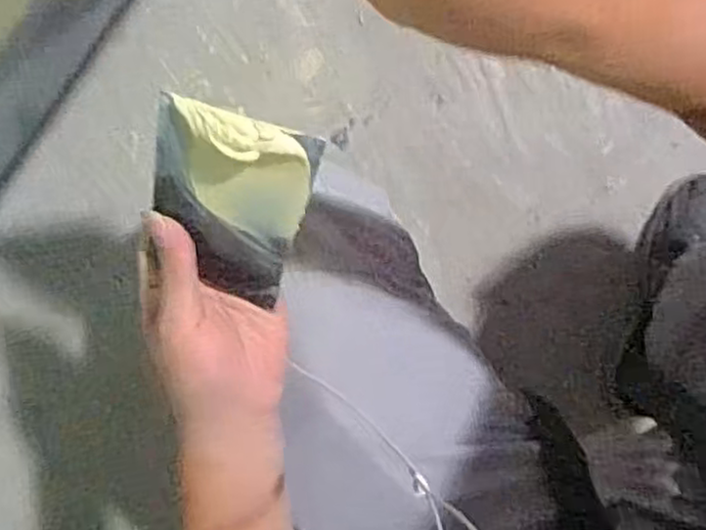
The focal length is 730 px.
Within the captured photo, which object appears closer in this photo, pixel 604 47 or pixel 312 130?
pixel 604 47

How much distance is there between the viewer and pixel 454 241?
0.79 m

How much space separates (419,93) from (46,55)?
0.40m

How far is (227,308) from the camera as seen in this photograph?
0.39 m

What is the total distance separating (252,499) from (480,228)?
45.7 centimetres

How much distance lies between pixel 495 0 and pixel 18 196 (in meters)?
0.63

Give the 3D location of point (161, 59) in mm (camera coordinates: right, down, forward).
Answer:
(-198, -213, 747)

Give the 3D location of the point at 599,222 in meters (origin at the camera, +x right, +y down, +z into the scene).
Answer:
(0.268, -0.046, 0.791)

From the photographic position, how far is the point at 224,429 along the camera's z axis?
402 millimetres

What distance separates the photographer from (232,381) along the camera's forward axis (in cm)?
39.8

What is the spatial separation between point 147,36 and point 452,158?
0.34 meters

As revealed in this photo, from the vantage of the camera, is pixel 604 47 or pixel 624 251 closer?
pixel 604 47

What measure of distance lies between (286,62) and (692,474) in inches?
20.63

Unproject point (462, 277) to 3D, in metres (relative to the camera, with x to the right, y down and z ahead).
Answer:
(0.119, 0.013, 0.797)

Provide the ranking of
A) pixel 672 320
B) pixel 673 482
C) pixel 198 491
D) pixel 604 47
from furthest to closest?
pixel 672 320 → pixel 673 482 → pixel 198 491 → pixel 604 47

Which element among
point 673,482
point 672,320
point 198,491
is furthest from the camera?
point 672,320

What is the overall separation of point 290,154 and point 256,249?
6.9 cm

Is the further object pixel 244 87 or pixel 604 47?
pixel 244 87

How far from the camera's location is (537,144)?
77.1 centimetres

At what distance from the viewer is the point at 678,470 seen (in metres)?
0.48

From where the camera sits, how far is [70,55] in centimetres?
49.2

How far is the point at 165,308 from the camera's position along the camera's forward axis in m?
0.37

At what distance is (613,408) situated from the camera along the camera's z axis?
1.708ft
